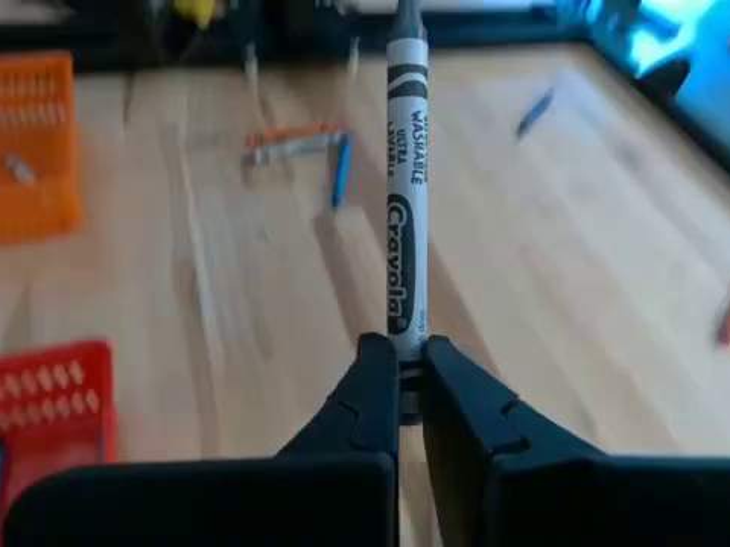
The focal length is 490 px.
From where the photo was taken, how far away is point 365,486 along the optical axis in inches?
1.35

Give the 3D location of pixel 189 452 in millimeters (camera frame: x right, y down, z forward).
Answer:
(-96, 98, 270)

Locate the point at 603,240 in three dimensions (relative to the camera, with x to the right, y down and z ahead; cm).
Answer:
(19.8, -2.7, 40.6)

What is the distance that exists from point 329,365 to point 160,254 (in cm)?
14.7

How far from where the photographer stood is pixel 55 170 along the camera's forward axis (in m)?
0.385

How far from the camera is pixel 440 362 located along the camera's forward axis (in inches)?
3.52

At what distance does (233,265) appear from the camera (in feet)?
1.155

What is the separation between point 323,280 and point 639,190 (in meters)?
0.312

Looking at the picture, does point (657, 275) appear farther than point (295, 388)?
Yes

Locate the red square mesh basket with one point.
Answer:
(26,379)

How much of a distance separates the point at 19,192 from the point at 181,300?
0.118 metres

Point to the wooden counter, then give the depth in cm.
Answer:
(558, 260), 38.7 cm

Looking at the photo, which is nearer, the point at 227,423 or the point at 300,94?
the point at 227,423

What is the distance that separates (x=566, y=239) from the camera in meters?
0.403

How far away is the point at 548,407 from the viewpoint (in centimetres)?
30.8

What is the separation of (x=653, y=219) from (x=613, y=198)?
38 millimetres

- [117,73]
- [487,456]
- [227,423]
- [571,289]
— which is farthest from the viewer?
[117,73]

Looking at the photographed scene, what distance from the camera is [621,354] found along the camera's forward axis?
13.33 inches

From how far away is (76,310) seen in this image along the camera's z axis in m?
0.316

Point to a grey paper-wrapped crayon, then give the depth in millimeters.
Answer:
(402,181), 101 millimeters
